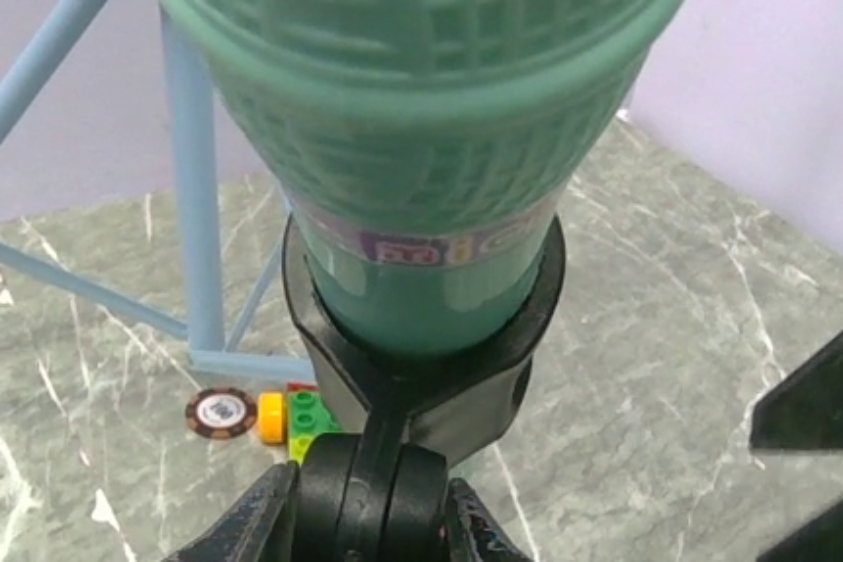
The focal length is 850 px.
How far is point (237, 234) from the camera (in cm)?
61.8
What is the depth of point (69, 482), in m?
0.431
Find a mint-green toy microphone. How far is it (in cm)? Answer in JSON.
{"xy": [425, 44], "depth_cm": 5.8}
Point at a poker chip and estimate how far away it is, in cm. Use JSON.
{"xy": [218, 410], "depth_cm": 47.6}
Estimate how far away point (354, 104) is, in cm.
6.2
